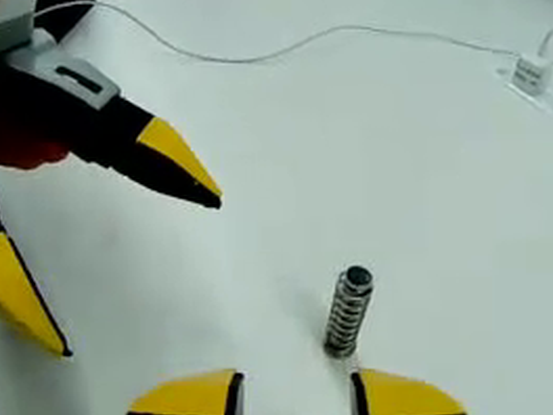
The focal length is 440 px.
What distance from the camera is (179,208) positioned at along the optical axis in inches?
11.23

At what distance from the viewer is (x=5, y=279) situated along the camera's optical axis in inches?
4.94

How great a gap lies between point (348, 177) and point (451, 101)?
0.572 ft

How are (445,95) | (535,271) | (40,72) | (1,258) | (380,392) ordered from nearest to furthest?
(380,392) → (1,258) → (40,72) → (535,271) → (445,95)

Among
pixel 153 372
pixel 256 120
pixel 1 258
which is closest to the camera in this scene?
pixel 1 258

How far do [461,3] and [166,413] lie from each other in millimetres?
835

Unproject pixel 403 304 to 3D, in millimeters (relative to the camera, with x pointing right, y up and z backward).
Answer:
(70, -55, -235)

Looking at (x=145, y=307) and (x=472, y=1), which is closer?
(x=145, y=307)

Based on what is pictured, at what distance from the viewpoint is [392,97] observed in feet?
1.343

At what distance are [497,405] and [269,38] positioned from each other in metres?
0.456

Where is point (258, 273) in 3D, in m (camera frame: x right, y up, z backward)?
(-0.010, -0.038, -0.249)

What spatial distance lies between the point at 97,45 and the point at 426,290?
1.529ft

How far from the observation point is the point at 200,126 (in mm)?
358

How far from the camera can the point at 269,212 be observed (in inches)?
11.29

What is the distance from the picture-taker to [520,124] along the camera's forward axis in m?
0.387

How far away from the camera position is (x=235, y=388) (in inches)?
3.94

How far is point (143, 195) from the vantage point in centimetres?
29.3

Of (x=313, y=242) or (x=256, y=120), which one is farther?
(x=256, y=120)

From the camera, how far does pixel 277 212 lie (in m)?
0.287

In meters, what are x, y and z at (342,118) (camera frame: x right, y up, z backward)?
(0.057, 0.077, -0.375)

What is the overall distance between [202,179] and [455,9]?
26.86 inches

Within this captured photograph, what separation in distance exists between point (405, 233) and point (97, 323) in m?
0.193

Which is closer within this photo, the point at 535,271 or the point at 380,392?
the point at 380,392
